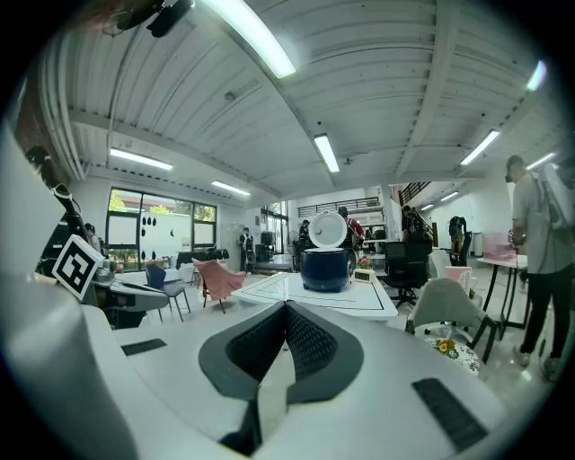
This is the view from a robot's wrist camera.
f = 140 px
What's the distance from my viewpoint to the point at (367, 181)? Its depth is about 3.57 metres.
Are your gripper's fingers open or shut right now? The fingers look closed, with their tips meeting at the front.
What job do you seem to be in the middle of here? I seem to be working with the rice cooker on the white table, perhaps to put something in it or close its lid.
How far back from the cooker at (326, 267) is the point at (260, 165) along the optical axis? Just about 2.32 metres.
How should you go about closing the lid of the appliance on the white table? Push the raised lid gently forward and down until it latches, taking care not to shove the appliance across the table.
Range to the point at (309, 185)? Looks like 4.21 metres.
